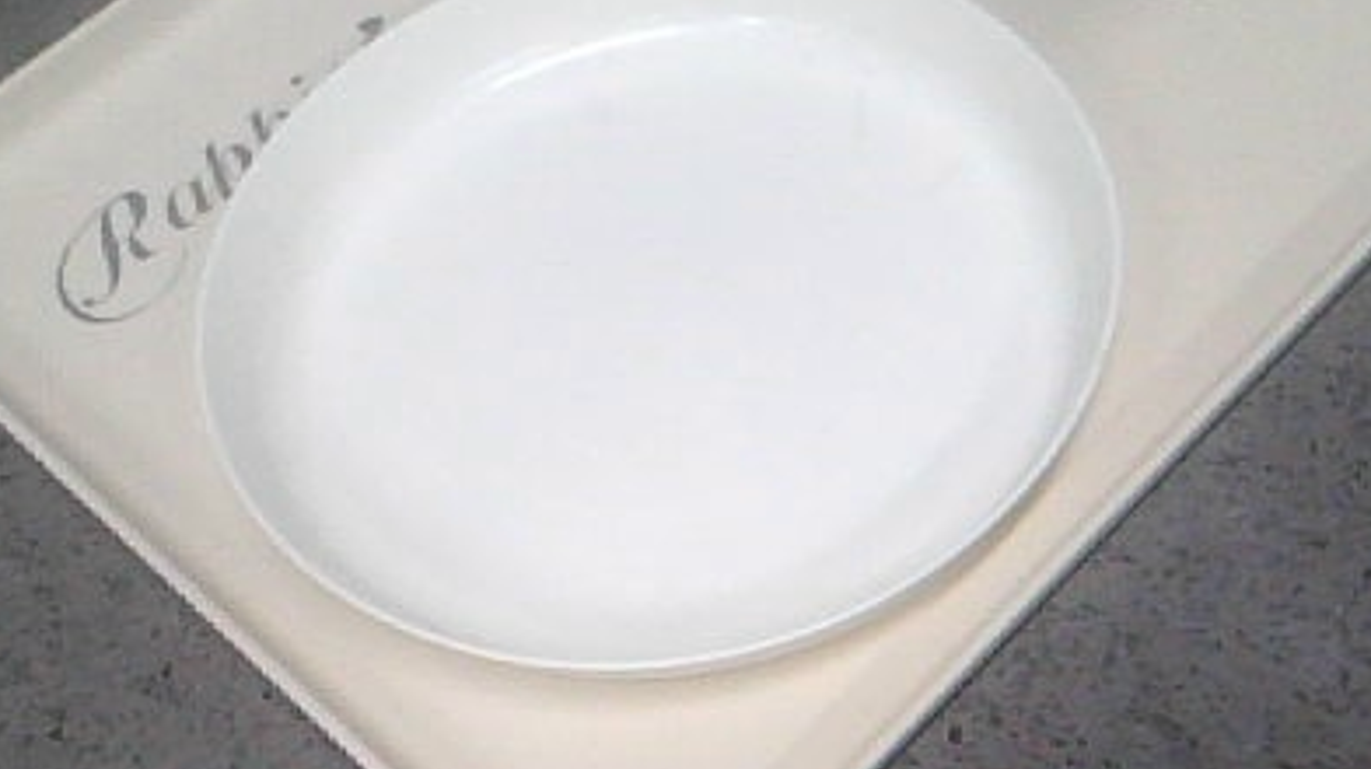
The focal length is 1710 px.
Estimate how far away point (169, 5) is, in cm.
41.3
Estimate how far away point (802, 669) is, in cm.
31.6
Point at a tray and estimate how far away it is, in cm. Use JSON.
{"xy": [1288, 57], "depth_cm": 37.6}
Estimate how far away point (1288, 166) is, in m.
0.362
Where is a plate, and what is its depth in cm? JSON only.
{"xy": [659, 309], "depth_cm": 35.8}
